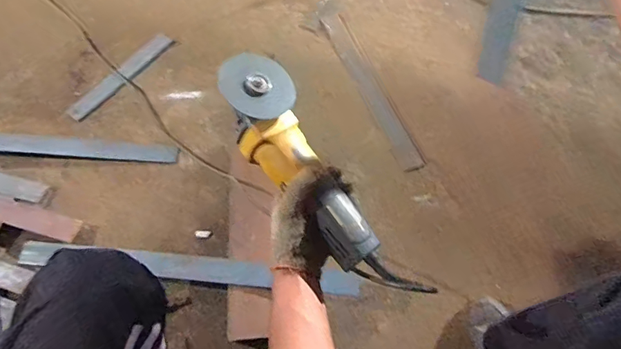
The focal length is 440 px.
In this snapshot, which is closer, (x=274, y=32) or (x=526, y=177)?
(x=526, y=177)

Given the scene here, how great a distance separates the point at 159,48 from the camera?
114.6 cm

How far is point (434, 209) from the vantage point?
0.943m

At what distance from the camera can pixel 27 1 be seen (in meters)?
1.233

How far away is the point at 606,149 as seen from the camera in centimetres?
99.4

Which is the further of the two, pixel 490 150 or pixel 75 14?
pixel 75 14

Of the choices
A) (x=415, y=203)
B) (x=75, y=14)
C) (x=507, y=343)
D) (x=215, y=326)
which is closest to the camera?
(x=507, y=343)

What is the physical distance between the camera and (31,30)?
3.906 ft

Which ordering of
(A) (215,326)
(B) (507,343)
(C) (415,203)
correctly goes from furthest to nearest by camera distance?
(C) (415,203) → (A) (215,326) → (B) (507,343)

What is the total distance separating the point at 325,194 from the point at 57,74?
931mm

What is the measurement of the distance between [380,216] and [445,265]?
6.25 inches

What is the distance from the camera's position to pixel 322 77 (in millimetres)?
1090

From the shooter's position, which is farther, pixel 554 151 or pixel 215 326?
pixel 554 151

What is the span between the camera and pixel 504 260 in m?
0.898

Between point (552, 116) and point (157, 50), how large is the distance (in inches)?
38.89

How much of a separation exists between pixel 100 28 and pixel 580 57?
123.8 centimetres

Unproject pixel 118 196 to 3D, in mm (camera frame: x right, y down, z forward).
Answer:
(-417, 48, 965)

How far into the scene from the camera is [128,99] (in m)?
1.071

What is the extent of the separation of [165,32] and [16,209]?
1.883 ft

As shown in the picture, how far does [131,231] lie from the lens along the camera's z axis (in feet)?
3.078

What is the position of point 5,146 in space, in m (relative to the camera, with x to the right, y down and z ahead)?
(-0.691, -0.063, 1.008)

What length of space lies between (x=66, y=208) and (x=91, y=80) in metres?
0.356

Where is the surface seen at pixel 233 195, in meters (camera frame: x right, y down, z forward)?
(-0.152, 0.041, 0.879)
